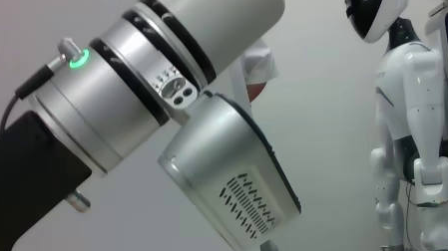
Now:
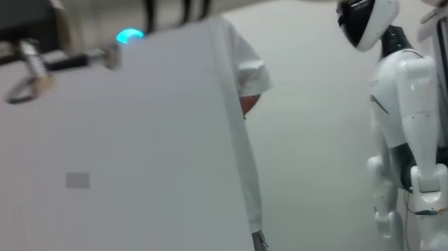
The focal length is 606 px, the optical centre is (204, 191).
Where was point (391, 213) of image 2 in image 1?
[392, 205]
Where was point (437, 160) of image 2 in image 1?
[440, 153]
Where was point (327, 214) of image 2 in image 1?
[329, 204]
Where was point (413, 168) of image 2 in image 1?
[416, 161]
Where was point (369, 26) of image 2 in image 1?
[378, 17]
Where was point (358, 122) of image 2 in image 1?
[363, 113]
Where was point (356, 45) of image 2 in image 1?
[364, 36]
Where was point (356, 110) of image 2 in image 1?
[361, 101]
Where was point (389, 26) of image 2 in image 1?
[397, 18]
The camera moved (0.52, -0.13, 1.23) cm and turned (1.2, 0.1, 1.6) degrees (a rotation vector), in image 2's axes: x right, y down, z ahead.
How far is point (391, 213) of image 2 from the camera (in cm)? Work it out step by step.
In image 1: (392, 205)
Lens distortion: small
Without the rotation = (392, 205) rotated by (-1.2, -0.1, -1.6) degrees = (391, 212)
Shift in y = 212 − 213 = -1 px, too small to triangulate
Depth by eye ≈ 215.5 cm
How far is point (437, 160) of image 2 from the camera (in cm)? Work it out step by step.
In image 1: (440, 153)
Lens distortion: small
Without the rotation = (440, 153) rotated by (-1.2, -0.1, -1.6) degrees = (438, 159)
Shift in x = 438 − 437 = 1 px, too small to triangulate
Depth by eye ≈ 177.5 cm
